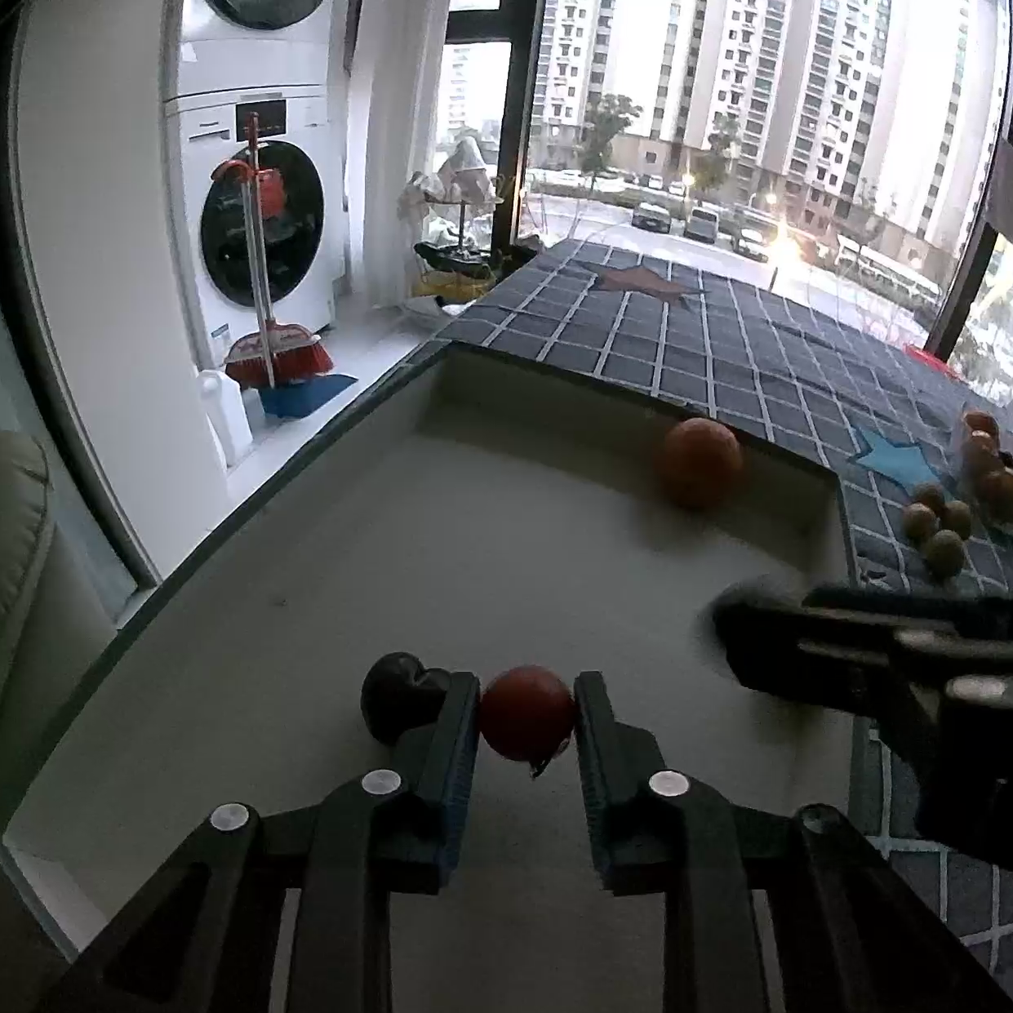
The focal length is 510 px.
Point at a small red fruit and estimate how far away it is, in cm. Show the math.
Position in the image: (526, 713)
Endpoints: (492, 681), (563, 749)
Size in pixels = √((563 - 492)² + (749 - 681)²) = 98 px
Physical size ≈ 2.3 cm
Depth = focal length × physical size / size in pixels = 510 × 2.3 / 98 = 12.0 cm
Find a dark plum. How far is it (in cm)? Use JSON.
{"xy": [396, 695], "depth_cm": 12.6}
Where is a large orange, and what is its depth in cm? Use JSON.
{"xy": [701, 460], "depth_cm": 20.4}
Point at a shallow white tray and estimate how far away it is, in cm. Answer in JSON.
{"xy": [489, 392], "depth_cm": 24.5}
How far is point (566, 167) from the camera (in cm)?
158.9
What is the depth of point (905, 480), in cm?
28.3
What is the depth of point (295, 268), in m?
1.21
